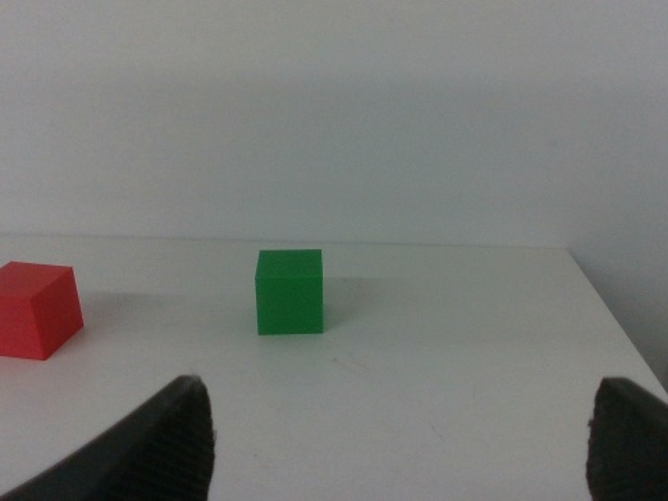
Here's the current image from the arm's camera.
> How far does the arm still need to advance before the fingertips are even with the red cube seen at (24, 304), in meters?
Around 0.296 m.
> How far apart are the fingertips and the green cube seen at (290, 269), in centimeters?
Around 37.8 cm.
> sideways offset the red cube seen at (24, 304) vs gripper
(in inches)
9.8 in to the left.
